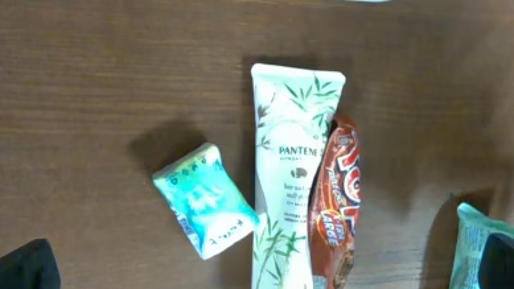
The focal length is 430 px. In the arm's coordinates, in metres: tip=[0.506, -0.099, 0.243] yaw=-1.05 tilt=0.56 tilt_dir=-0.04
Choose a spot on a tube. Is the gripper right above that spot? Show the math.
Tube: at (295, 93)
Spot straight below the gripper: (167, 153)
Gap right in the picture ≈ 0.095 m
Gap up in the picture ≈ 0.049 m
Picture right, in the arm's axes = (cos(yaw), sin(yaw)) = (cos(-1.05), sin(-1.05)) = (0.498, -0.867)
Picture up, in the arm's axes = (-sin(yaw), cos(yaw)) = (0.867, 0.498)
Move = gap right × picture right + gap up × picture up = 0.095 × (0.498, -0.867) + 0.049 × (0.867, 0.498) = (0.090, -0.058) m
New position = tip + move = (0.506, -0.099) + (0.090, -0.058) = (0.596, -0.157) m
Length of the move = √(0.090² + (-0.058)²) = 0.107 m
Lined up (within 0.02 m)? 0.107 ≥ 0.02, so no
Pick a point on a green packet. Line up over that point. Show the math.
Green packet: at (216, 215)
Spot straight below the gripper: (167, 153)
Gap right in the picture ≈ 0.031 m
Gap up in the picture ≈ -0.042 m
Picture right, in the arm's axes = (cos(yaw), sin(yaw)) = (cos(-1.05), sin(-1.05)) = (0.498, -0.867)
Picture up, in the arm's axes = (-sin(yaw), cos(yaw)) = (0.867, 0.498)
Move = gap right × picture right + gap up × picture up = 0.031 × (0.498, -0.867) + (-0.042) × (0.867, 0.498) = (-0.021, -0.048) m
New position = tip + move = (0.506, -0.099) + (-0.021, -0.048) = (0.485, -0.147) m
Length of the move = √((-0.021)² + (-0.048)²) = 0.052 m
Lined up before moving (within 0.02 m)? 0.052 ≥ 0.02, so no
